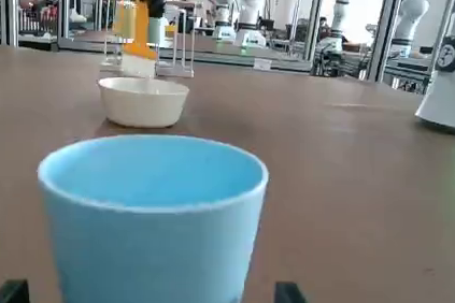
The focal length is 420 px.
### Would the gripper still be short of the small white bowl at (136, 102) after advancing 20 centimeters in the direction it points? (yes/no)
Yes.

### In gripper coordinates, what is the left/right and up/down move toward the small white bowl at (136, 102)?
Left 4.7 centimeters, then up 6.5 centimeters.

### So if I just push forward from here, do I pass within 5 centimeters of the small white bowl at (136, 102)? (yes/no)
No.

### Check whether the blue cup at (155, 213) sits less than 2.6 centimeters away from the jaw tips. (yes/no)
No.

